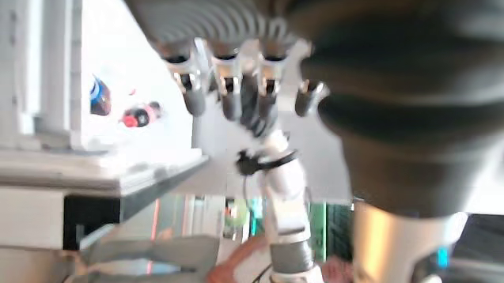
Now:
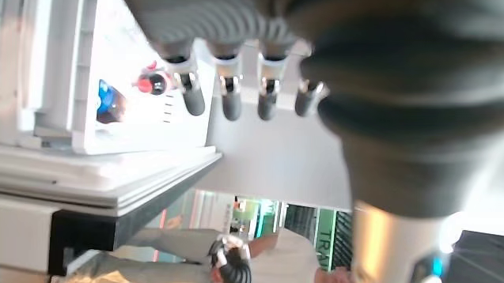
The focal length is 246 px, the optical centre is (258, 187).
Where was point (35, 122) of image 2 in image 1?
[34, 127]
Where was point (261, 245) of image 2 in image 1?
[254, 245]
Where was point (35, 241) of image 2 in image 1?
[49, 222]
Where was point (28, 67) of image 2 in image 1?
[24, 75]
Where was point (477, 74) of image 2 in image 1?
on the gripper
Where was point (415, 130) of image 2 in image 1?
on the gripper
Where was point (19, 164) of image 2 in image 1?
[25, 161]
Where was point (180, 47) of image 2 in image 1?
on the gripper
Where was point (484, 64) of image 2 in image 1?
on the gripper
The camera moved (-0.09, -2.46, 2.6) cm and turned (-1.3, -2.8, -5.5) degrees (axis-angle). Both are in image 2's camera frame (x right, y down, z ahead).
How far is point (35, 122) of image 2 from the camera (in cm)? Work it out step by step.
Match in image 1: (34, 127)
Lens distortion: small
Corrected for the turn = (34, 127) rotated by (1.3, 2.8, 5.5) degrees = (60, 104)
Disparity in x = 60 − 35 = 25 px
Pixels from centre = 60 − 258 = -198 px
Depth = (focal length × move right − pixels from centre × move ahead) ÷ disparity = (246 × (-0.09) − (-198) × 2.6) ÷ 25 = (-22.14 − (-514.8)) ÷ 25 = 492.66 ÷ 25 = 19.7 cm
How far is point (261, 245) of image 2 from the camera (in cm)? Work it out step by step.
Match in image 1: (254, 245)
Lens distortion: small
Corrected for the turn = (254, 245) rotated by (1.3, 2.8, 5.5) degrees = (261, 239)
Disparity in y = 239 − 245 = -6 px, too small to triangulate
Depth ≈ 115.8 cm
